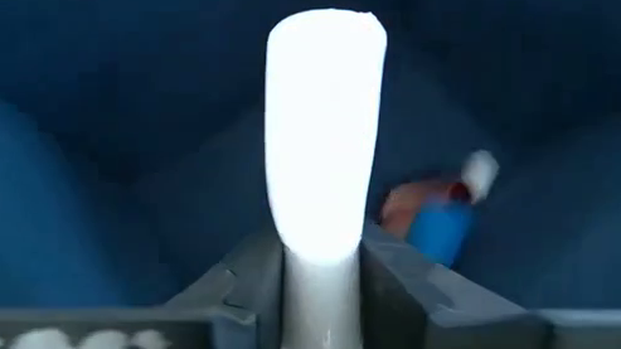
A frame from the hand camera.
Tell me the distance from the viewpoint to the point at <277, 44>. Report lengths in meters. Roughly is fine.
0.08m.
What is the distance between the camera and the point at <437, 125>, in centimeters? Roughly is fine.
38cm.
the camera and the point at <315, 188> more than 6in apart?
No.
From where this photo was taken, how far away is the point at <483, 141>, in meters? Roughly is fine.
0.37m.
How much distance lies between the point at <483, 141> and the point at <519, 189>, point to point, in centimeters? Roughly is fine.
7cm.
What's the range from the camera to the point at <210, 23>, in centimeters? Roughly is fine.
25cm.
